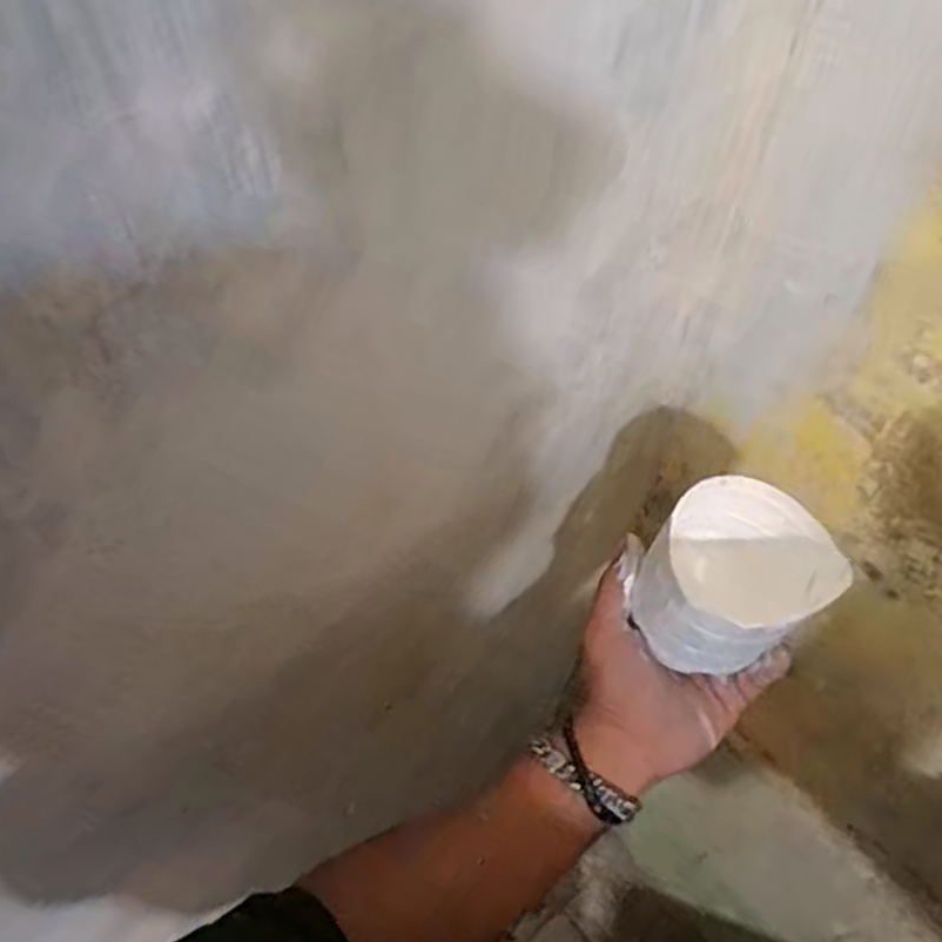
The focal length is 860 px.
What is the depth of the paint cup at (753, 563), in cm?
47.0
